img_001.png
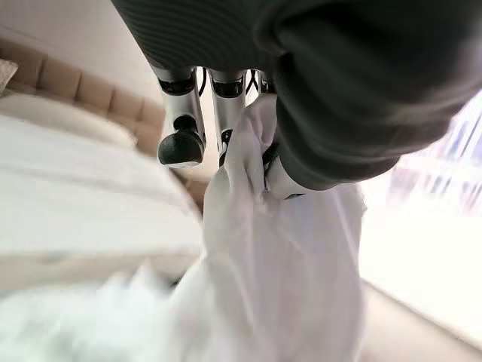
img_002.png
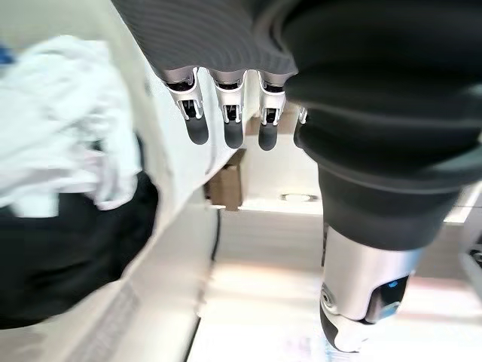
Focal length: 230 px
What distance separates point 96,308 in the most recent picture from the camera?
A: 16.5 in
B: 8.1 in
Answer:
A
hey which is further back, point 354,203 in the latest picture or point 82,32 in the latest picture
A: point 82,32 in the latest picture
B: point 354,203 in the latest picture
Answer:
A
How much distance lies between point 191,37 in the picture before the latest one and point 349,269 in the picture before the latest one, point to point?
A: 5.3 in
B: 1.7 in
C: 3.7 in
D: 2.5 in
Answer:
A
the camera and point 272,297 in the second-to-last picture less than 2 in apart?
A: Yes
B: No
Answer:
B
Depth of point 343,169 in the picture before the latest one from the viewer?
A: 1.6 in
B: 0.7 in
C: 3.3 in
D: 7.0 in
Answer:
C
